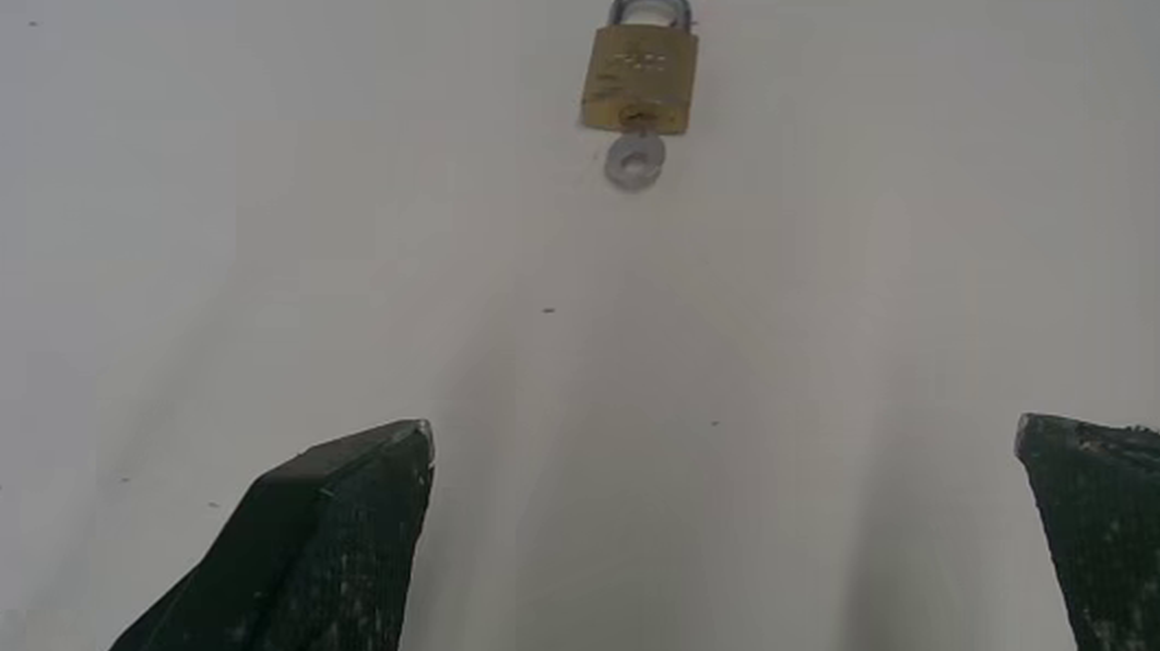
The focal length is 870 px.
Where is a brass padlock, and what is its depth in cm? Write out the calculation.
Position in the image: (638, 90)
Endpoints: (592, 52), (696, 65)
Apparent span = √((696 - 592)² + (65 - 52)²) = 105 px
True span ≈ 2.2 cm
Distance = focal length × true span / apparent span = 870 × 2.2 / 105 = 18.2 cm
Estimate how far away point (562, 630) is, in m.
0.139
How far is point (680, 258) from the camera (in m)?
0.172
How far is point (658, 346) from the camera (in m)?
0.163
